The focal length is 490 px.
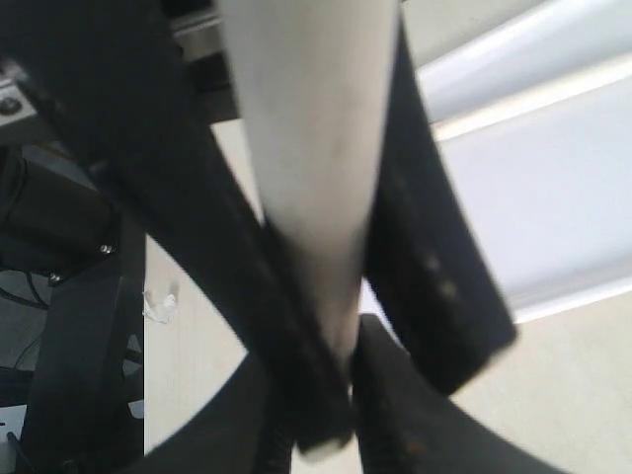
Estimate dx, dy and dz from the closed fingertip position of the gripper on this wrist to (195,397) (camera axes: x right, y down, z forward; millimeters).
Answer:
(-89, 99, 240)

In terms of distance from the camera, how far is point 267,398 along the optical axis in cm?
8.1

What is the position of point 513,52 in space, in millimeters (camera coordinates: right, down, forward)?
(133, -110, 328)

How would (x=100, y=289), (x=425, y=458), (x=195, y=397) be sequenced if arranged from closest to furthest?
1. (x=425, y=458)
2. (x=195, y=397)
3. (x=100, y=289)

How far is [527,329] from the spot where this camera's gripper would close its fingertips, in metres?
0.182

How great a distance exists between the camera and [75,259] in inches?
17.25

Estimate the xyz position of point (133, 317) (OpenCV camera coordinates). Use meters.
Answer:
(-0.163, 0.090, 0.441)

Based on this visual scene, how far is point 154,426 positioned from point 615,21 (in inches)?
16.43

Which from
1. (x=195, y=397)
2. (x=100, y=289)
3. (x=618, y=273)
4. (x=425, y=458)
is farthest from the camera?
(x=100, y=289)

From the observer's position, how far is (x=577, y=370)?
0.797ft

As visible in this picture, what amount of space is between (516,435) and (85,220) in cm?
36.8

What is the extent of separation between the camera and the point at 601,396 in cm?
23.4

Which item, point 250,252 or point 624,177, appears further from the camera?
point 624,177

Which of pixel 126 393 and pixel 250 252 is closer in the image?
pixel 250 252

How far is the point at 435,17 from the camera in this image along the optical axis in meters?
0.375

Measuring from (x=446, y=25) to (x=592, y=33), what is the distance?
0.101 meters

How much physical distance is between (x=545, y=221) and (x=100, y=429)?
0.436 m

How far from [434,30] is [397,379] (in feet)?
1.117

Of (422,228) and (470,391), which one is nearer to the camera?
(422,228)

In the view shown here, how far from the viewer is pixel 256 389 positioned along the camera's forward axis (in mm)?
83

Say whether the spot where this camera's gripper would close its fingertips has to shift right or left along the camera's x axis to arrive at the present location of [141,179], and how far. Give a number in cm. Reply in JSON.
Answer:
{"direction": "left", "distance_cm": 2.3}

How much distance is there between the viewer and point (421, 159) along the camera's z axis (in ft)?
0.217

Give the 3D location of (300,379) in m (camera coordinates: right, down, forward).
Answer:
(-0.002, 0.026, 0.078)

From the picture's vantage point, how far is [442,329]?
73 mm

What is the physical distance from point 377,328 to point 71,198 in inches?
15.20

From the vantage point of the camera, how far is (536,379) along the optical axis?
25.1cm

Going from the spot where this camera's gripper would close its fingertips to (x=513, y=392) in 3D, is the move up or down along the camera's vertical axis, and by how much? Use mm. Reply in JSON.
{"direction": "down", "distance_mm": 57}
